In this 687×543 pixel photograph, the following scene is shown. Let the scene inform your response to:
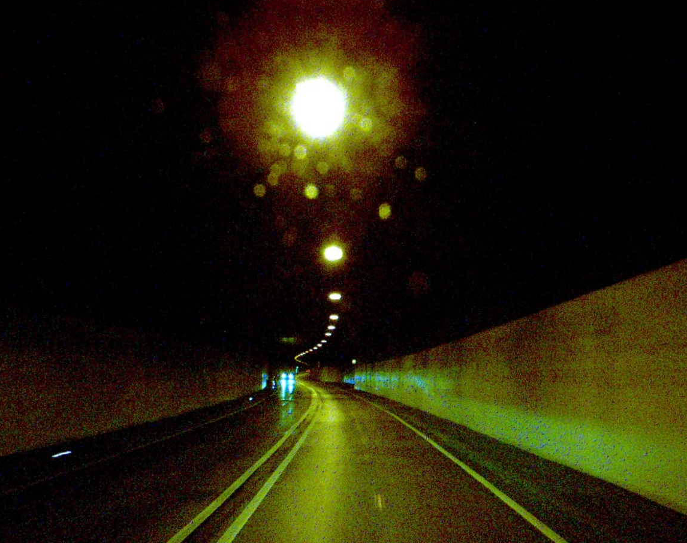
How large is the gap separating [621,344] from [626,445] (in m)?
1.26

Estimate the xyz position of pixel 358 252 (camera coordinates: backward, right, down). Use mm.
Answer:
(-15283, 402, -432)

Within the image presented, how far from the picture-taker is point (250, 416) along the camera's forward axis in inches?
882

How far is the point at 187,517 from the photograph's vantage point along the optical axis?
247 inches

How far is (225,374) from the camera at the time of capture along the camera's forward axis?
98.4ft

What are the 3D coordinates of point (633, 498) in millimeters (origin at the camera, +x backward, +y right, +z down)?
(-6060, 3225, 2464)

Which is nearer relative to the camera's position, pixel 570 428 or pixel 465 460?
pixel 570 428

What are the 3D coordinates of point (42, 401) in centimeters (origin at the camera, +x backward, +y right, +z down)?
(-1136, -596, 255)

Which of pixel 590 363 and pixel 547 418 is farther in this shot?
pixel 547 418

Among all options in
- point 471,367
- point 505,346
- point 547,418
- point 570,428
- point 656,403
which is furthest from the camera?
point 471,367

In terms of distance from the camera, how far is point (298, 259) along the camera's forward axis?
17151 millimetres

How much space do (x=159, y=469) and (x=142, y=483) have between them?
4.57 feet

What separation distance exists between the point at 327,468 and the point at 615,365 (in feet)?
15.6

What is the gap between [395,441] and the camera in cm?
1309

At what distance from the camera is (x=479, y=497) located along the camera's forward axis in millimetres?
6815

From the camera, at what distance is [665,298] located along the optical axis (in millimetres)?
6414

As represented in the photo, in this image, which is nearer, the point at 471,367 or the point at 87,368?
the point at 87,368

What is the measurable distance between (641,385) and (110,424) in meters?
12.5

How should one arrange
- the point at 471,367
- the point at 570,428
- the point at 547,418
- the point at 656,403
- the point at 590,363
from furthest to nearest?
the point at 471,367
the point at 547,418
the point at 570,428
the point at 590,363
the point at 656,403

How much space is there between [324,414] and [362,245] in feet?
34.2

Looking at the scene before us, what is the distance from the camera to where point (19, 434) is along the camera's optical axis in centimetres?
1044

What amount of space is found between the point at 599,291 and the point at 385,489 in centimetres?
403

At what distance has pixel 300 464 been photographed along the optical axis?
9978mm
